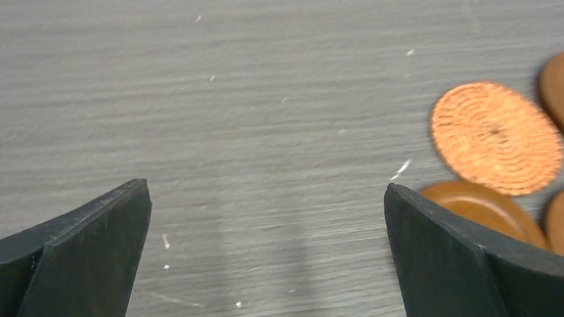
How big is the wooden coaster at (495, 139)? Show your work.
Actual span ≈ 10.7 cm
Edges: (434, 107), (558, 169)
Apparent span = √((558 − 434)² + (169 − 107)²) = 139 px
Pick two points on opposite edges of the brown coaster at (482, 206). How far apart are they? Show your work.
Actual span ≈ 8.0 cm
Edges: (434, 185), (540, 230)
Apparent span = √((540 − 434)² + (230 − 185)²) = 115 px
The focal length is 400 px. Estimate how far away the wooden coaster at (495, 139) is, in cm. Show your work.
Distance = focal length × actual span / apparent span = 400 × 10.7 / 139 = 30.8 cm
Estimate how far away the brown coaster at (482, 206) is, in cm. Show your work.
Distance = focal length × actual span / apparent span = 400 × 8.0 / 115 = 27.8 cm
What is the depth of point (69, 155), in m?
0.310
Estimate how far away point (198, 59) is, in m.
0.358
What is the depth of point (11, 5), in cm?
38.0
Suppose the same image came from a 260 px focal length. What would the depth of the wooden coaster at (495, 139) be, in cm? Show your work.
Distance = focal length × actual span / apparent span = 260 × 10.7 / 139 = 20.0 cm
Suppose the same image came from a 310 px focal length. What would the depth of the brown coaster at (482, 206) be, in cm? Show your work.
Distance = focal length × actual span / apparent span = 310 × 8.0 / 115 = 21.6 cm
